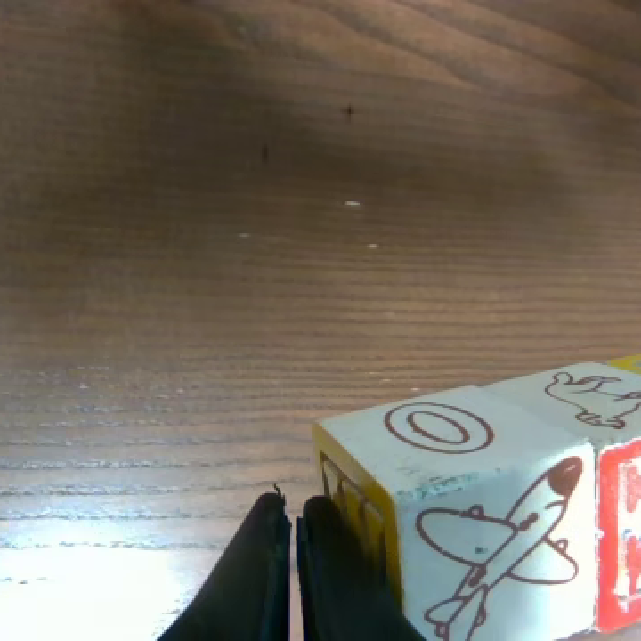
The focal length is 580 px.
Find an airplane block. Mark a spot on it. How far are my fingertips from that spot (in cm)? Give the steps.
Where the fingertips would meet: at (292, 525), depth ≈ 9.5 cm
Airplane block: at (458, 479), depth ≈ 7.6 cm
Forward = object depth − fingertip depth = 7.6 − 9.5 = -1.9 cm
Right of the fingertips ≈ 2.2 cm
Down from the fingertips ≈ -1.3 cm
Straight-line distance = √(forward² + right² + down²) = √((-1.9)² + 2.2² + (-1.3)²) = 3.2 cm
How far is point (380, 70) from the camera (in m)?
0.224
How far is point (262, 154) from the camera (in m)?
0.208
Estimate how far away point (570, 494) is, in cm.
8.1
